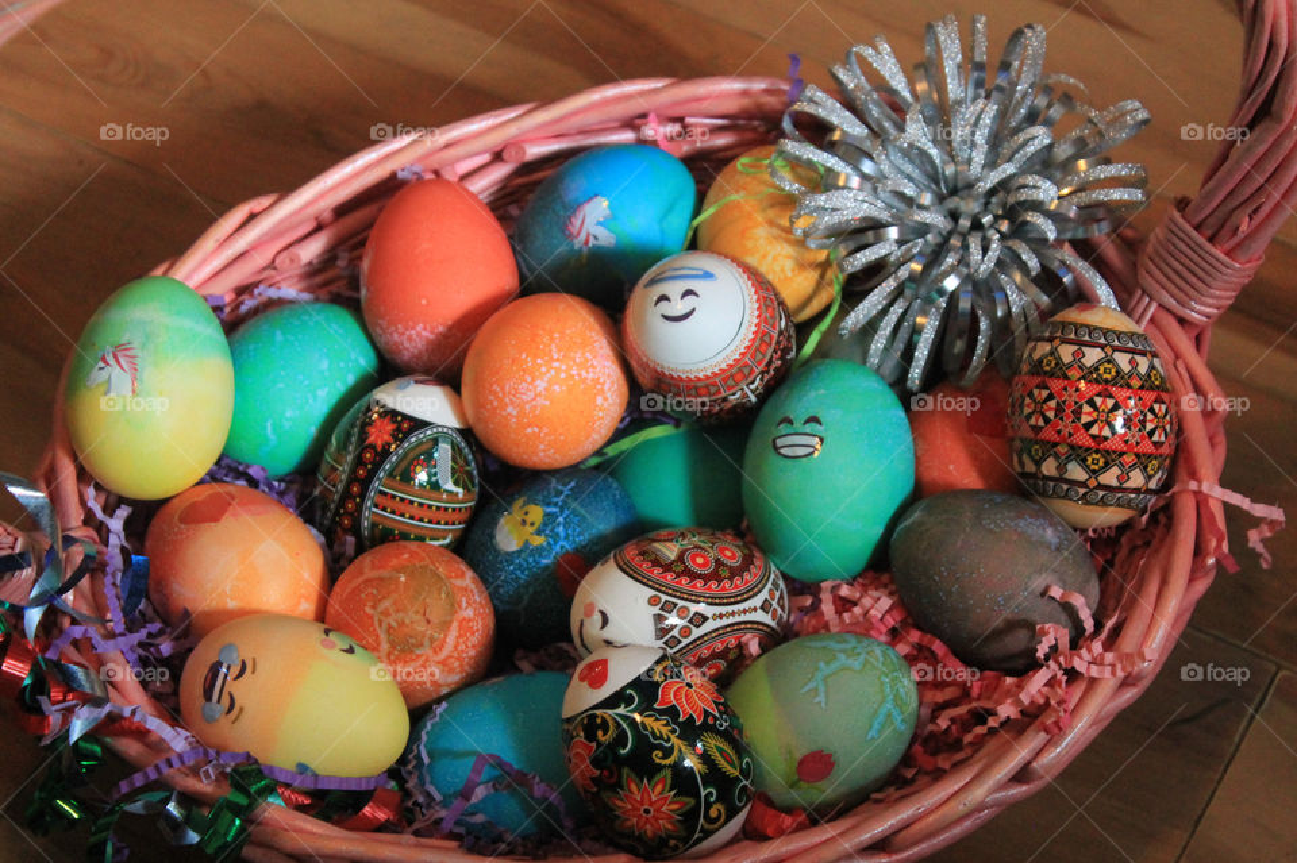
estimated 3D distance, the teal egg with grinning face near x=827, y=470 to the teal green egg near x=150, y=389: 17.3 cm
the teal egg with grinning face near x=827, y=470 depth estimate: 44.2 cm
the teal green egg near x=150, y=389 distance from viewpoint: 43.3 cm
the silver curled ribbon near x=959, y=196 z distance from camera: 47.2 cm
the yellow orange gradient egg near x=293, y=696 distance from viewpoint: 40.0 cm
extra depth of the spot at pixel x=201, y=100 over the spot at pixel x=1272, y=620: 13.3 cm
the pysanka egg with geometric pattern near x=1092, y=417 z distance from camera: 43.1 cm
